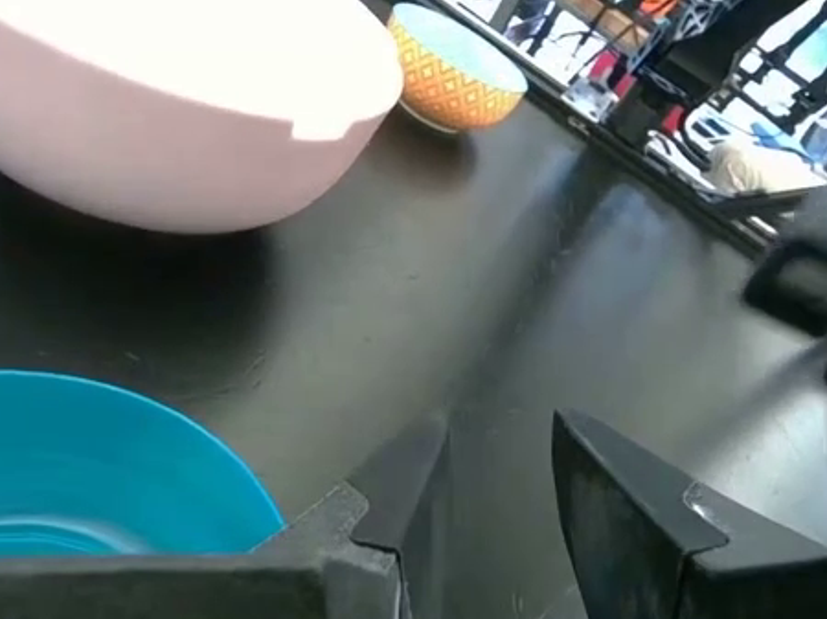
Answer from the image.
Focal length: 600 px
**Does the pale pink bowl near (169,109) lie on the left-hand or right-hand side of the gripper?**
Left.

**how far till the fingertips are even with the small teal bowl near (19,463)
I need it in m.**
0.041 m.

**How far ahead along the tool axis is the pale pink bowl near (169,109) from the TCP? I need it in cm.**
9.5 cm.

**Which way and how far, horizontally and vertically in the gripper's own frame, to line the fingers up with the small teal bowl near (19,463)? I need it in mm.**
Left: 126 mm, down: 32 mm.

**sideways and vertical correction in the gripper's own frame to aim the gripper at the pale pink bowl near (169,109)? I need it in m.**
Left: 0.094 m, up: 0.058 m.

